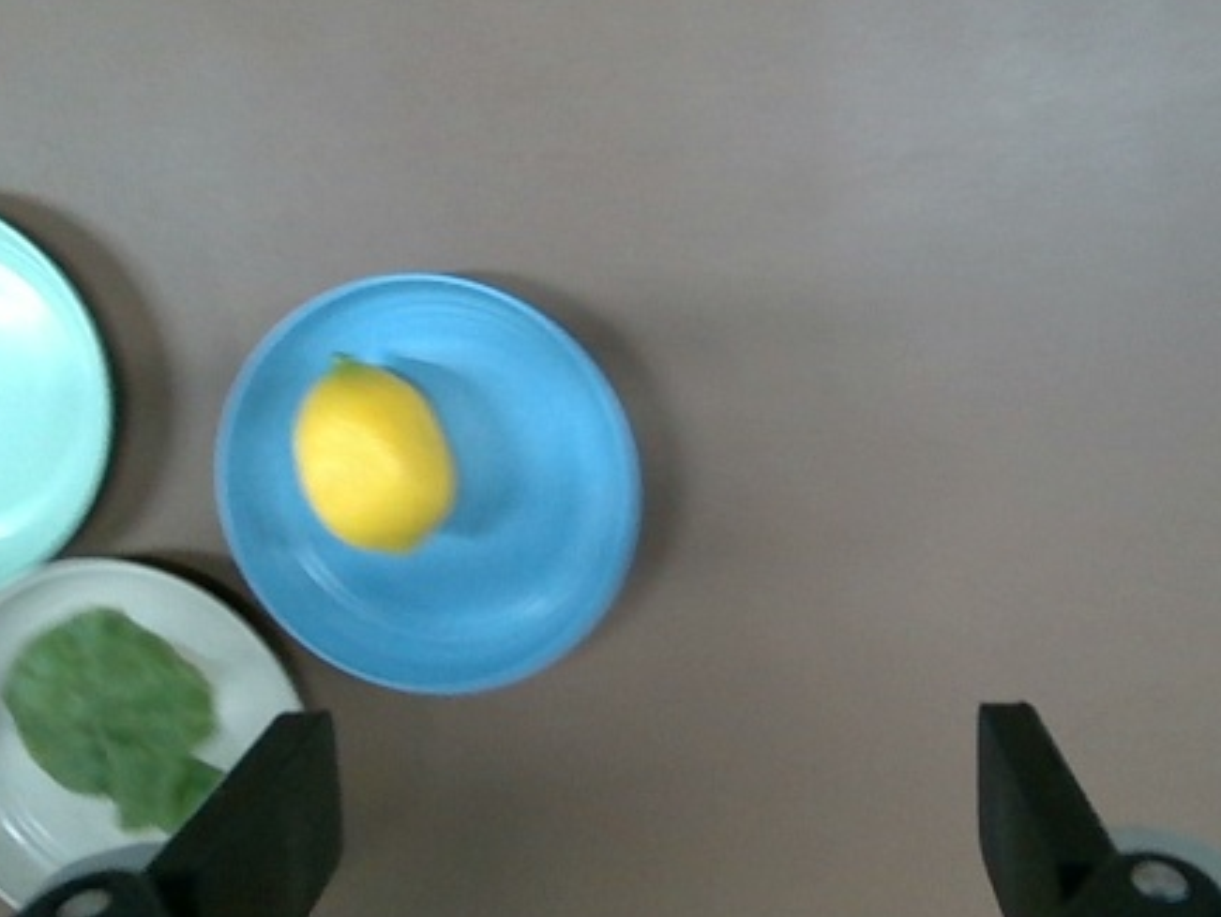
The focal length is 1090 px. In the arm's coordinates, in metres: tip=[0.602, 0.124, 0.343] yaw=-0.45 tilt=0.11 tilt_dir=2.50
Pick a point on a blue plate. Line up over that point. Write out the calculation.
Blue plate: at (510, 586)
Going straight down, the gripper lands at: (781, 382)
Gap right in the image ≈ -0.129 m
Gap up in the image ≈ -0.098 m
Image right, in the arm's axes = (cos(yaw), sin(yaw)) = (cos(-0.45), sin(-0.45)) = (0.900, -0.435)
Image up, in the arm's axes = (-sin(yaw), cos(yaw)) = (0.435, 0.900)
Move = gap right * image right + gap up * image up = -0.129 * (0.900, -0.435) + (-0.098) * (0.435, 0.900) = (-0.159, -0.032) m
New position = tip + move = (0.602, 0.124) + (-0.159, -0.032) = (0.443, 0.092) m
Distance to move = sqrt((-0.159)^2 + (-0.032)^2) = 0.162 m
Lined up before the move (within 0.02 m)? 0.162 >= 0.02, so no
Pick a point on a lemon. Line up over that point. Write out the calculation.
Lemon: at (372, 454)
Going straight down, the gripper lands at: (781, 382)
Gap right in the image ≈ -0.172 m
Gap up in the image ≈ -0.023 m
Image right, in the arm's axes = (cos(yaw), sin(yaw)) = (cos(-0.45), sin(-0.45)) = (0.900, -0.435)
Image up, in the arm's axes = (-sin(yaw), cos(yaw)) = (0.435, 0.900)
Move = gap right * image right + gap up * image up = -0.172 * (0.900, -0.435) + (-0.023) * (0.435, 0.900) = (-0.165, 0.054) m
New position = tip + move = (0.602, 0.124) + (-0.165, 0.054) = (0.437, 0.178) m
Distance to move = sqrt((-0.165)^2 + 0.054^2) = 0.174 m
Lined up before the move (within 0.02 m)? 0.174 >= 0.02, so no
